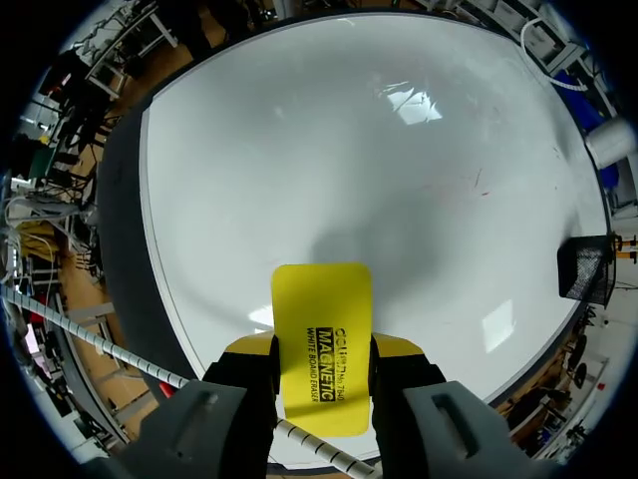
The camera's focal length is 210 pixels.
1. Now find how far the spot at pixel (317, 316) is from the spot at pixel (490, 307). Use cm. Tell me briefly.
Close to 18.4 centimeters.
2. Looking at this photo, what's the depth of the spot at pixel (355, 133) (cm)? Tell me briefly.
Somewhere near 16.7 centimeters.
3. From where the camera sits, does the spot at pixel (448, 218) lie nearer than the spot at pixel (339, 365)? (Y/N)
N
4. I'm wondering how far the spot at pixel (448, 218) is from the spot at pixel (355, 133). Use cm. Tell me briefly.
~11.1 centimeters
5. Give an estimate of the distance between the spot at pixel (339, 365) and the spot at pixel (396, 175). Use cm. Answer in a sentence.
The distance is about 14.9 centimeters.
6. The spot at pixel (455, 180) or the spot at pixel (317, 316), which one's closer? Tell me briefly.
The spot at pixel (317, 316), by the look of it.
7. Let me know the depth of the spot at pixel (490, 307). Use cm. Answer in a sentence.
I'd estimate 15.4 centimeters.
